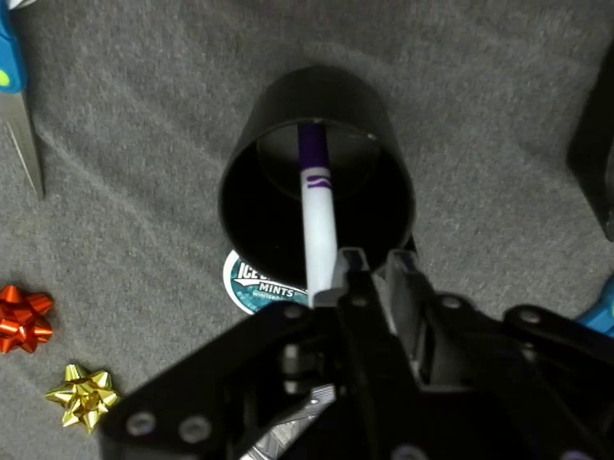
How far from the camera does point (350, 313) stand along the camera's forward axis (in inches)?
4.75

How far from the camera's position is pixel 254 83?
27.3 centimetres

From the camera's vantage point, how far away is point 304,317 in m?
0.118

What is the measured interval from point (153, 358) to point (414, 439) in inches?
14.70

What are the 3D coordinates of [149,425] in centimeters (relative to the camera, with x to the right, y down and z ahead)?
(-2.8, 3.4, 8.2)

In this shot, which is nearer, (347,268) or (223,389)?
(223,389)

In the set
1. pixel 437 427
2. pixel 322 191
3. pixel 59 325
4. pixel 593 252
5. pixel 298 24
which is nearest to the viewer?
pixel 437 427

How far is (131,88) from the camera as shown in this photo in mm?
278

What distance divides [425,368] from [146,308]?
0.292 metres

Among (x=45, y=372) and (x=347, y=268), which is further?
(x=45, y=372)

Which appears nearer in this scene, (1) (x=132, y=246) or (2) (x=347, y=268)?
(2) (x=347, y=268)

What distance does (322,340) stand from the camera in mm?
120

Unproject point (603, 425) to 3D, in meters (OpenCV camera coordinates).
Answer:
(0.065, 0.043, 0.105)

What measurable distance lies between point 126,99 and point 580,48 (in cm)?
25.6

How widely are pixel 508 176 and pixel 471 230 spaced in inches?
1.70

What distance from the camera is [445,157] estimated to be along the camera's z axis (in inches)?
11.39

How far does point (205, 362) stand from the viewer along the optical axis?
99 millimetres

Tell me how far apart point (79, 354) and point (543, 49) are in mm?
414

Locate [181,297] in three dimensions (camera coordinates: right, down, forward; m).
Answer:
(-0.098, 0.053, 0.365)

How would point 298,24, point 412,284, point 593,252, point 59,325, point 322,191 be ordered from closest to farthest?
point 412,284 → point 322,191 → point 298,24 → point 593,252 → point 59,325

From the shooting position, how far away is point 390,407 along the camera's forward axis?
3.16 inches

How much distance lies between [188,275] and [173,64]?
0.155m

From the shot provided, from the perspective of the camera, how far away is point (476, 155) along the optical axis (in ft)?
0.942
